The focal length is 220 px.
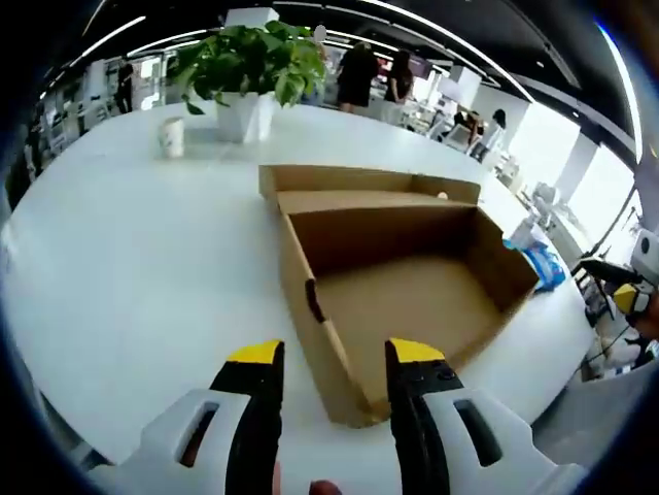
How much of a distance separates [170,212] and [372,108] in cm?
299.0

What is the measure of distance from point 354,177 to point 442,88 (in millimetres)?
3873

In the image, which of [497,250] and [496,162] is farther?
[496,162]

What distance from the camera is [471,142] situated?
2289 millimetres

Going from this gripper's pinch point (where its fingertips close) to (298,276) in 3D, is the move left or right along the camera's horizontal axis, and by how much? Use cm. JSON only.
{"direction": "left", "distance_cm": 2.4}

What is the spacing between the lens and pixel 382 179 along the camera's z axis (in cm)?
36.8

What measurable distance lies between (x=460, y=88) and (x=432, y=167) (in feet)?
12.15

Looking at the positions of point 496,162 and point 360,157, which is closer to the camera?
point 360,157

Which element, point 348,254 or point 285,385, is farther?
point 348,254

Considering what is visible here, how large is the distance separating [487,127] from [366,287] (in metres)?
3.72

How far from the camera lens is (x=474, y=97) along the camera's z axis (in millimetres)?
4054

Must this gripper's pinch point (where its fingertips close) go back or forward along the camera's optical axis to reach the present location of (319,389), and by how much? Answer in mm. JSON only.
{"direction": "forward", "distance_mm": 28}

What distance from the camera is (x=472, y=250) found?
297 mm

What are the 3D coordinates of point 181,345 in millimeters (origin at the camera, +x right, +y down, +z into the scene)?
(-142, 91, 147)

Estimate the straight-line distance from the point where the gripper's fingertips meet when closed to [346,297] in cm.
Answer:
10.3

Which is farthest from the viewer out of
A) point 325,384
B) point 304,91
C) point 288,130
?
point 288,130

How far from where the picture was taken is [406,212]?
227 mm

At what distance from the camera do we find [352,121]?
0.80 meters

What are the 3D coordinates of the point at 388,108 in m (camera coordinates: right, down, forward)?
(0.672, -1.788, 2.385)

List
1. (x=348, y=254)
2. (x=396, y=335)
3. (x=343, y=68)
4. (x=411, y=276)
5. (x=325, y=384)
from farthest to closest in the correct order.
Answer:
1. (x=343, y=68)
2. (x=411, y=276)
3. (x=348, y=254)
4. (x=396, y=335)
5. (x=325, y=384)

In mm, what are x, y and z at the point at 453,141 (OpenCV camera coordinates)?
(1527, -1368, 2332)

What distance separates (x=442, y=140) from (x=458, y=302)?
2886mm

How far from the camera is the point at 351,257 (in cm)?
24.3

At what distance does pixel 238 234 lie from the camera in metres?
0.25

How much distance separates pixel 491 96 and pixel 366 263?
6699 mm

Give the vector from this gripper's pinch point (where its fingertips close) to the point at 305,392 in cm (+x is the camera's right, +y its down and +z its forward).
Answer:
(-2.4, 7.3, 2.9)

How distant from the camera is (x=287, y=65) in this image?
0.34m
